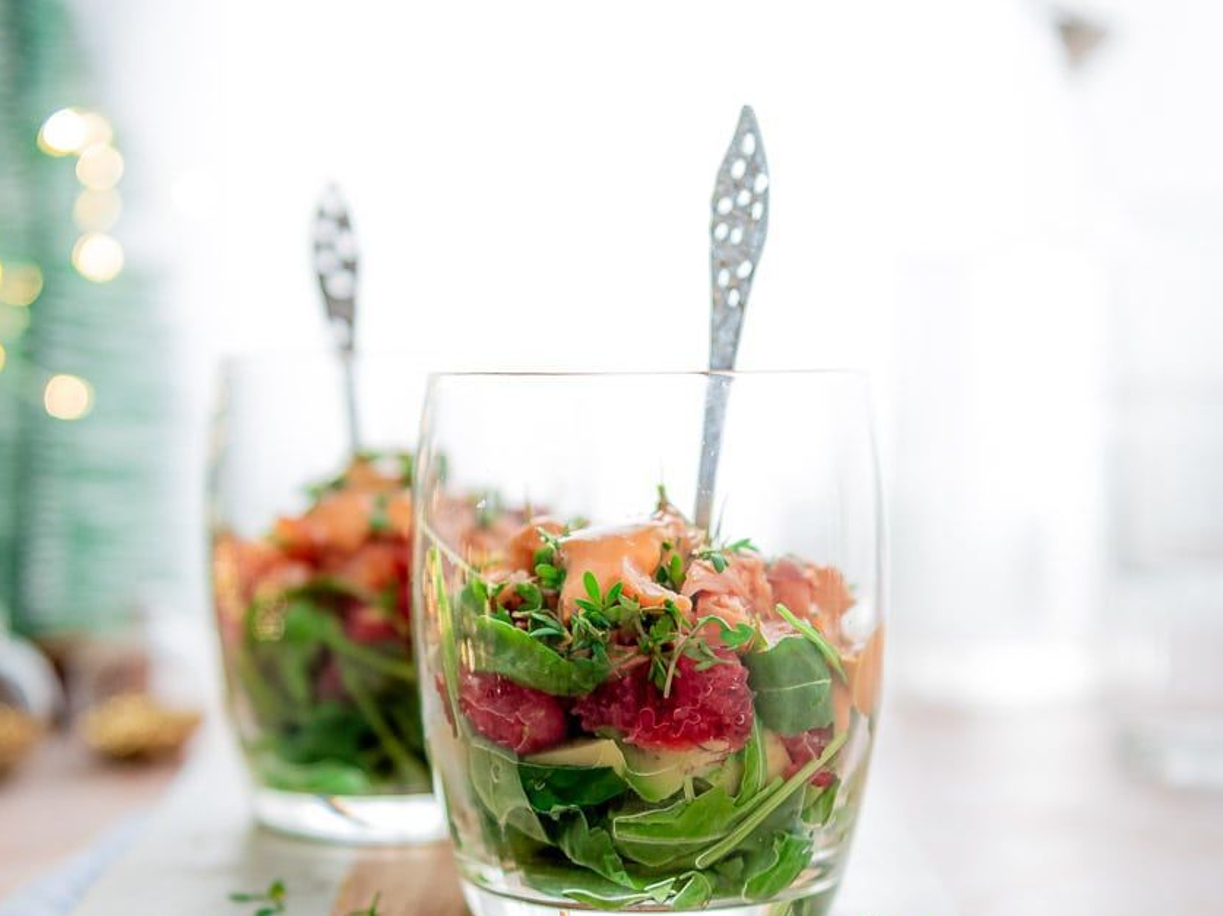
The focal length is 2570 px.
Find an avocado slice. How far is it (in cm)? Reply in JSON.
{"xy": [665, 769], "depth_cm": 40.4}
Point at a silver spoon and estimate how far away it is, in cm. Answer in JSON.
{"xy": [731, 282], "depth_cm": 43.4}
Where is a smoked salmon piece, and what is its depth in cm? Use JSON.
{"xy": [620, 563], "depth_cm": 40.6}
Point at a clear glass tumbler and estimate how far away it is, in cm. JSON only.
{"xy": [646, 653], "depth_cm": 40.1}
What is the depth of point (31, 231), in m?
0.802
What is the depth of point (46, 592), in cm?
79.6
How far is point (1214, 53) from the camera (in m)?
0.814
